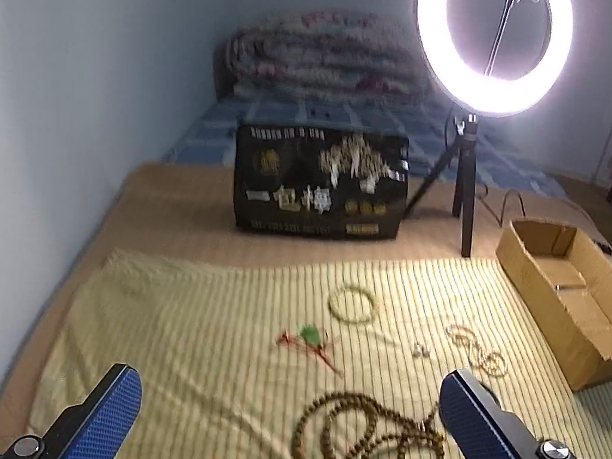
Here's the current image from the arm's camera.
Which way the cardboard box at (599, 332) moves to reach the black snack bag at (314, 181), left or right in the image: left.
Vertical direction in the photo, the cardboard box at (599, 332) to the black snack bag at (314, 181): up.
